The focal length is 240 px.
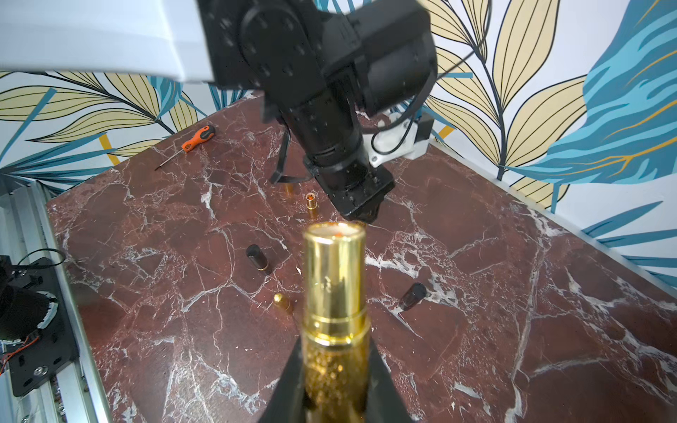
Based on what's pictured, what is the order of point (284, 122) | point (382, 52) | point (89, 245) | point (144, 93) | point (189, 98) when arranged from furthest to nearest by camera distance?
1. point (189, 98)
2. point (144, 93)
3. point (89, 245)
4. point (284, 122)
5. point (382, 52)

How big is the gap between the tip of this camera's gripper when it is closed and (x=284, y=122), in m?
0.17

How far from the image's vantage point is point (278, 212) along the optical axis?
0.47 m

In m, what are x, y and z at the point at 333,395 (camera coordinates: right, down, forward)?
(0.000, 0.046, 0.063)

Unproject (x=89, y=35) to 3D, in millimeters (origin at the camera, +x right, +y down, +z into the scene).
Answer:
(-122, -81, 119)

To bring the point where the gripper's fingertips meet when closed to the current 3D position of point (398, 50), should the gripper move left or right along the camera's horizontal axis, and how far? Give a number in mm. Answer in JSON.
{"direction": "right", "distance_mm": 48}

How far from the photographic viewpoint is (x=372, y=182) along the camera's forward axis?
0.859 ft

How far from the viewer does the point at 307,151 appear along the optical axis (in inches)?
8.79

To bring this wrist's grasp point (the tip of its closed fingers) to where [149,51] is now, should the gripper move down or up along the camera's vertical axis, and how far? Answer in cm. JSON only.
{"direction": "up", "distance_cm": 12.9}

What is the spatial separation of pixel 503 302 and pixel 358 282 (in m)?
0.43

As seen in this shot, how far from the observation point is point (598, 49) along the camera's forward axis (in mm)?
326

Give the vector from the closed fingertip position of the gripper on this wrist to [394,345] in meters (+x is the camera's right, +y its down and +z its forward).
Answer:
(0.091, 0.139, 0.257)

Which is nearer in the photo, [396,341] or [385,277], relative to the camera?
[396,341]

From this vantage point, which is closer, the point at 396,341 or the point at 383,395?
the point at 383,395

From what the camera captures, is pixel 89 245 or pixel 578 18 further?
pixel 89 245

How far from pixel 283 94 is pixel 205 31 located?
5.1 centimetres

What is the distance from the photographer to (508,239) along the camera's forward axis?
1.430ft

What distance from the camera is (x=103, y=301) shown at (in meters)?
0.39

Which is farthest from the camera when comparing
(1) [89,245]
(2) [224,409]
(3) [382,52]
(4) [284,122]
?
(1) [89,245]

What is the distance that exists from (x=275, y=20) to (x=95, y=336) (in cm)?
49.4

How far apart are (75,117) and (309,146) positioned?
61.6cm

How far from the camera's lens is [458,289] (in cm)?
39.2

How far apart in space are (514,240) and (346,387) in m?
0.50

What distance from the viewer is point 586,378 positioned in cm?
32.9

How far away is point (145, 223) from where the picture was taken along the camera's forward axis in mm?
464

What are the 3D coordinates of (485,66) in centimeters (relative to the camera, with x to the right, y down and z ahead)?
(27.8, -24.1, 43.2)

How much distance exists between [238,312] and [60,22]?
35.6 centimetres
